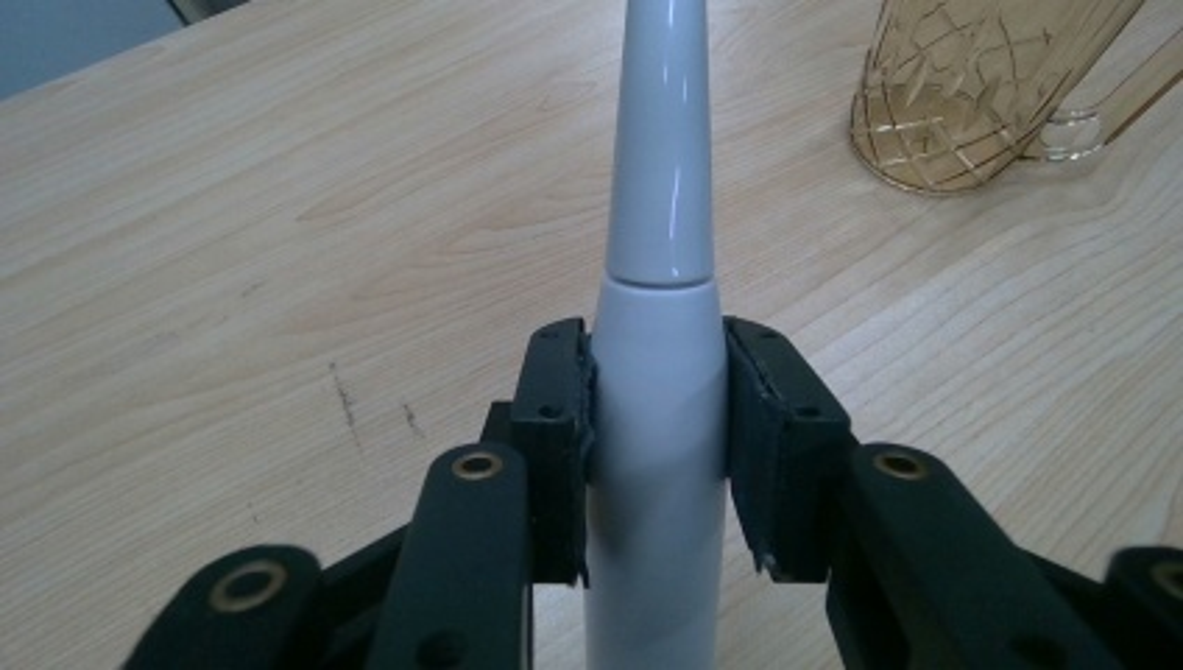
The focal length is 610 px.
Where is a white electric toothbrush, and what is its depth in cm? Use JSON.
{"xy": [662, 319], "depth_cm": 8.4}
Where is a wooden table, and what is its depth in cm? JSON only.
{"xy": [255, 252], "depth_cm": 27.0}
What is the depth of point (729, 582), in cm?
19.2
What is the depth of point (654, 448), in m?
0.089
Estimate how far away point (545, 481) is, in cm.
7.7
